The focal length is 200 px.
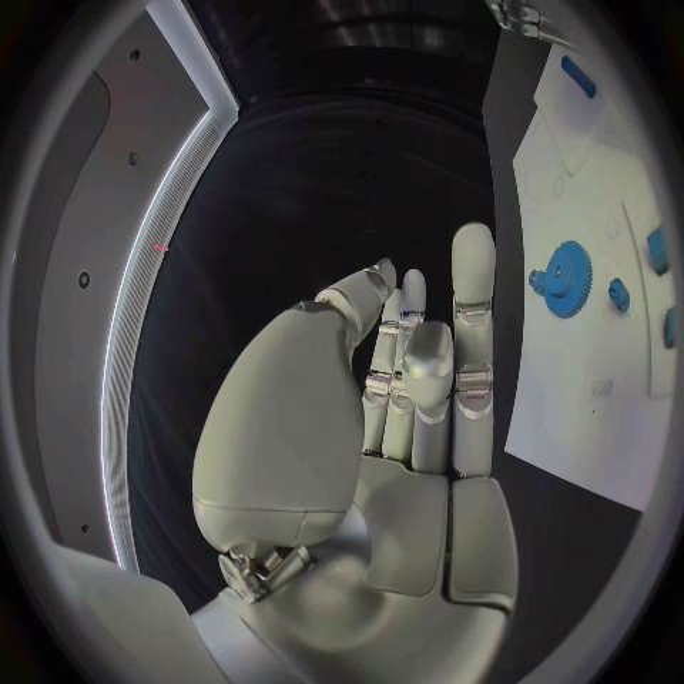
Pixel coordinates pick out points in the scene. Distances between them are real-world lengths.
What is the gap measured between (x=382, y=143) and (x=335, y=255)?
1.517 feet

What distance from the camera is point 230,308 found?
0.67 meters

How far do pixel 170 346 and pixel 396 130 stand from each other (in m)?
1.33

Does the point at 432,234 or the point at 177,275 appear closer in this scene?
the point at 432,234

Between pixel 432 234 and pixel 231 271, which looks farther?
pixel 231 271

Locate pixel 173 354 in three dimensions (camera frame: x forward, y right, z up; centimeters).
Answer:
(73.1, -84.6, -4.3)

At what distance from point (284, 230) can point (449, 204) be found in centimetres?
58.2

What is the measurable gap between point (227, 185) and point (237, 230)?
1.106 feet

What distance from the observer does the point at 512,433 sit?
16.9cm

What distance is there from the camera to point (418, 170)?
22.08 inches

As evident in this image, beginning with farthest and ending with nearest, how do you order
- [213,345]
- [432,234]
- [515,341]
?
[213,345] → [432,234] → [515,341]

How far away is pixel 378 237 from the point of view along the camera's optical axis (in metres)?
0.56

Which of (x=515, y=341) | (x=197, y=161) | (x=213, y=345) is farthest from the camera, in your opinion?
(x=197, y=161)

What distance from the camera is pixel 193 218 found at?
84.6 centimetres

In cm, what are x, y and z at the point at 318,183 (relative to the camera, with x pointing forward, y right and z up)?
(64.2, -10.1, 49.1)

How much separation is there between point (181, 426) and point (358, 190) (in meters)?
1.08

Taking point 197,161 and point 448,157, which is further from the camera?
point 197,161

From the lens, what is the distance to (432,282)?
0.50m

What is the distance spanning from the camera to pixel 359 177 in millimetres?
604

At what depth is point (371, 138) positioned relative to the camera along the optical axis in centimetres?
62.5

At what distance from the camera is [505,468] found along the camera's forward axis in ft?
0.55

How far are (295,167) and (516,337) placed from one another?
2.919 feet

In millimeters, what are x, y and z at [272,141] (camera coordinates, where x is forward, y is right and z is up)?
(764, -377, 847)
